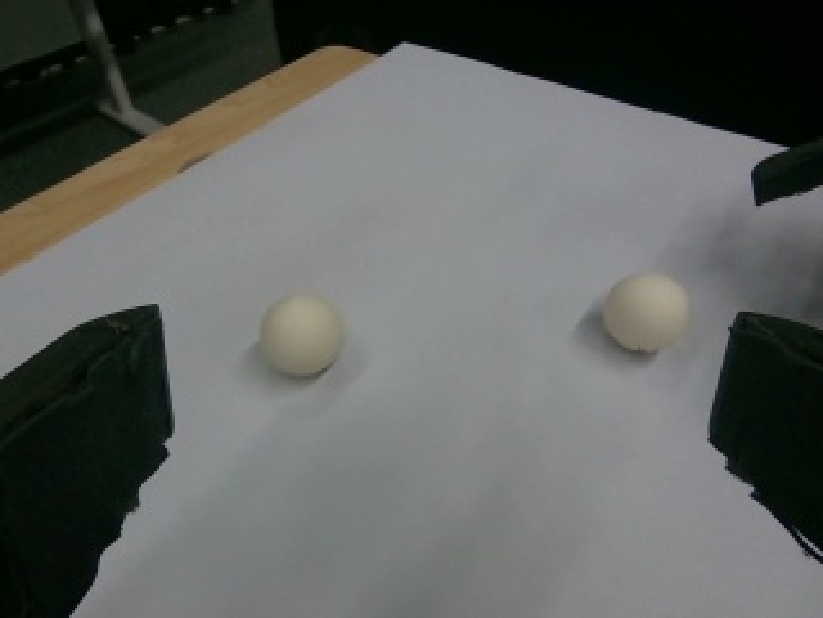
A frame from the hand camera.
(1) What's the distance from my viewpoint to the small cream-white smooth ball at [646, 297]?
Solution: 26.5 cm
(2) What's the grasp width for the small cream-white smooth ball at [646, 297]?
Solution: 3.8 cm
